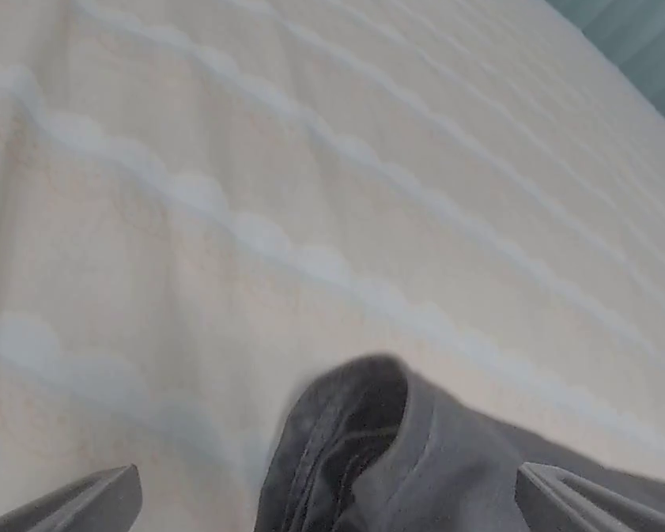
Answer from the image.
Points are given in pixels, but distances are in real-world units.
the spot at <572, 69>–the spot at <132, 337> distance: 29.8 inches
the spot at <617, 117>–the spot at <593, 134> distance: 9.4 inches
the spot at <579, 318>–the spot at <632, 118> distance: 29.2 inches
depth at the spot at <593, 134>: 18.1 inches
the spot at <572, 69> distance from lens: 23.5 inches
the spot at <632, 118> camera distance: 28.1 inches
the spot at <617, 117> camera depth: 24.0 inches
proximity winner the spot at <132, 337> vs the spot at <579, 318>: the spot at <132, 337>
